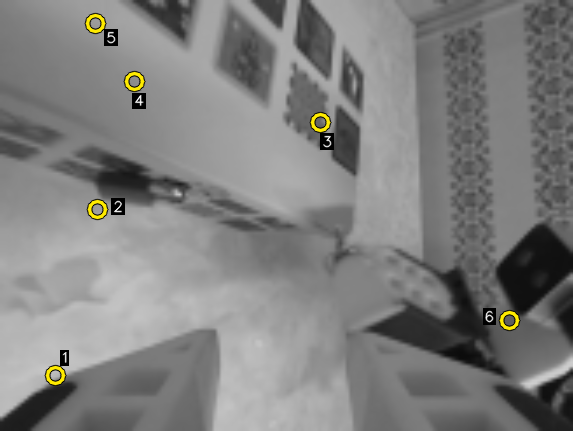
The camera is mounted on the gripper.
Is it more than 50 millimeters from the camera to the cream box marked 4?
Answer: yes
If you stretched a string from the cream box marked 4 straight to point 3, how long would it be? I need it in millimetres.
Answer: about 123 millimeters
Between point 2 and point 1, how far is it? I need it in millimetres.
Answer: about 87 millimeters
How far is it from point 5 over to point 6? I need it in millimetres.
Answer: about 238 millimeters
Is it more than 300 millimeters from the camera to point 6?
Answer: no
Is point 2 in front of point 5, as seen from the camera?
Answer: no
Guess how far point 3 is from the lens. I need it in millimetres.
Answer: about 220 millimeters
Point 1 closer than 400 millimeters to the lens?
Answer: yes
